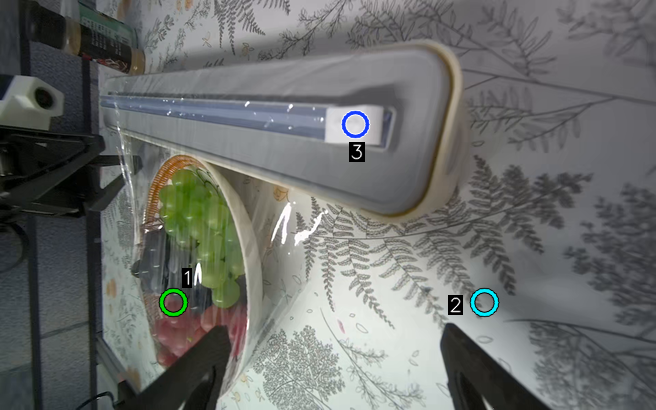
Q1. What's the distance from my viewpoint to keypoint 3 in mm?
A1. Looks like 76 mm.

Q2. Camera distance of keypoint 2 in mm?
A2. Depth: 112 mm.

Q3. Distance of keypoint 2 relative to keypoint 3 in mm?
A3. I'd say 103 mm.

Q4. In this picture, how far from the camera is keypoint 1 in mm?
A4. I'd say 194 mm.

